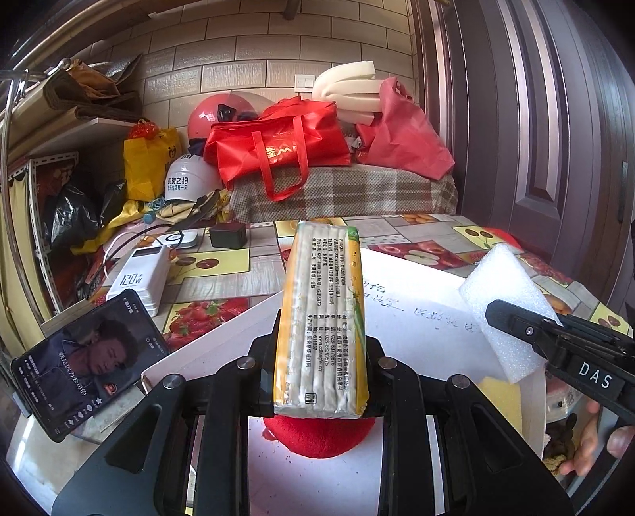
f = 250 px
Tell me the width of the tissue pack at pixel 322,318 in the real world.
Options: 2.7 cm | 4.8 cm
2.7 cm
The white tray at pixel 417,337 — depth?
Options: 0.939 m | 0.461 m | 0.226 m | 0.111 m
0.226 m
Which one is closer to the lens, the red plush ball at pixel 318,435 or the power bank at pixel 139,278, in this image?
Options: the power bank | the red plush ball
the red plush ball
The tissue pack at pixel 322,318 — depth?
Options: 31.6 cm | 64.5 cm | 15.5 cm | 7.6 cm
7.6 cm
